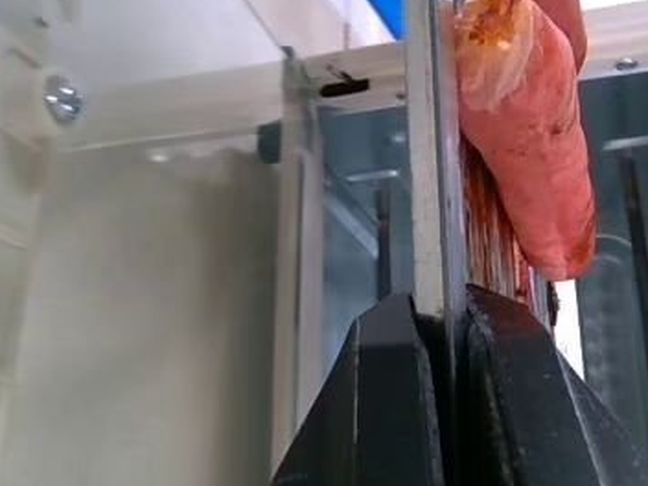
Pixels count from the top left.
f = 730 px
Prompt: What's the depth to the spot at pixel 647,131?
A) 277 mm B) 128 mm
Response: A

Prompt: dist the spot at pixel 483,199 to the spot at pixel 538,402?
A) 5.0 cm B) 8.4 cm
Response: A

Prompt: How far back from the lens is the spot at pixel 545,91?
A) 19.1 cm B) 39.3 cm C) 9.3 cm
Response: C

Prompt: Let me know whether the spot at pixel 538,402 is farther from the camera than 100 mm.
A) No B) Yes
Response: A

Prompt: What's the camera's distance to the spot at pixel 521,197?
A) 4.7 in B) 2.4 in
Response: A

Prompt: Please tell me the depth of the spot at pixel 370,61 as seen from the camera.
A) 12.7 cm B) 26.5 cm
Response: B

